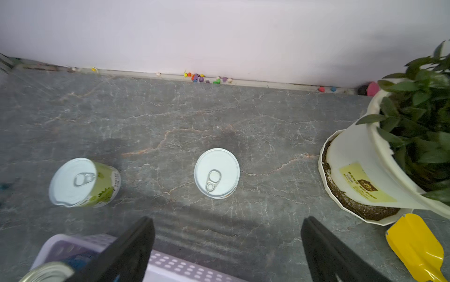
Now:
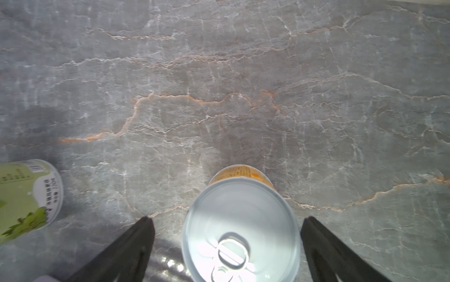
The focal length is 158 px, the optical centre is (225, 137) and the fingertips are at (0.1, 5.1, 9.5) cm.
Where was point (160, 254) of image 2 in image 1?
[176, 210]
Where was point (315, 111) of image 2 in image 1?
[251, 131]
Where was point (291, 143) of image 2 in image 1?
[242, 146]
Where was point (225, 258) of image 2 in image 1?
[211, 179]
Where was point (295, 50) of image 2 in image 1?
[240, 107]
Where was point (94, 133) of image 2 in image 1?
[142, 149]
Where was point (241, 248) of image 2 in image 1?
[217, 175]
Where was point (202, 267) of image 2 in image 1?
[202, 185]
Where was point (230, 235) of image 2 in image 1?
[213, 170]
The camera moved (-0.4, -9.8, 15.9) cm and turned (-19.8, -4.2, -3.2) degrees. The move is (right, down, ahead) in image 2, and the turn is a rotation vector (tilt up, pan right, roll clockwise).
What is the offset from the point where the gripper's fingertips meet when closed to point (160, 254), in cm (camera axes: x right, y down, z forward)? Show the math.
Same point in image 1: (176, 210)
Lens distortion: small
Without the rotation = (176, 210) rotated by (19.8, 4.2, 3.2) degrees = (190, 148)
Parallax in y = 148 - 254 = -106 px
Pixels from centre = 148 - 137 = 11 px
Depth = (focal length * move down - pixels from centre * move ahead) / parallax = (158 * (-9.8) - 11 * 15.9) / (-106) = (-1548.4 - 174.9) / (-106) = -1723.3 / (-106) = 16.3 cm
Right of the camera: about -6.7 cm
Down from the camera: about 11.3 cm
From the fingertips = (right, down, depth) - fingertips = (-6.7, 11.3, 16.3) - (0.1, 5.1, 9.5) = (-6.8, 6.2, 6.8) cm
If I closed now, would that point be between the fingertips? no
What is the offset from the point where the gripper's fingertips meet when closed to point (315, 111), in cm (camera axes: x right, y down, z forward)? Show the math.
Same point in image 1: (251, 131)
Lens distortion: small
Without the rotation = (251, 131) rotated by (19.8, 4.2, 3.2) degrees = (268, 75)
Parallax in x = 268 - 315 = -47 px
Pixels from centre = 268 - 225 = 43 px
Depth = (focal length * move right - pixels from centre * move ahead) / parallax = (158 * (-0.4) - 43 * 15.9) / (-47) = (-63.2 - 683.7) / (-47) = -746.9 / (-47) = 15.9 cm
Right of the camera: about 9.0 cm
Down from the camera: about -2.4 cm
From the fingertips = (right, down, depth) - fingertips = (9.0, -2.4, 15.9) - (0.1, 5.1, 9.5) = (8.9, -7.5, 6.4) cm
If I closed now, would that point be between the fingertips? no
